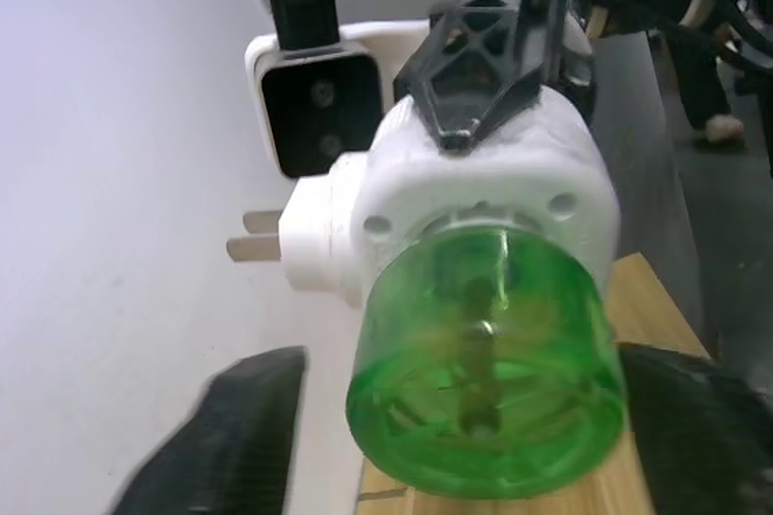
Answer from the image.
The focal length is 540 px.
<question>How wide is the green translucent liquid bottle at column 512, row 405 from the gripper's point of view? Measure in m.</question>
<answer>Approx. 0.042 m</answer>
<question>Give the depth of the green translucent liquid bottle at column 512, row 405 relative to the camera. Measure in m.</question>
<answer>Approx. 0.085 m</answer>
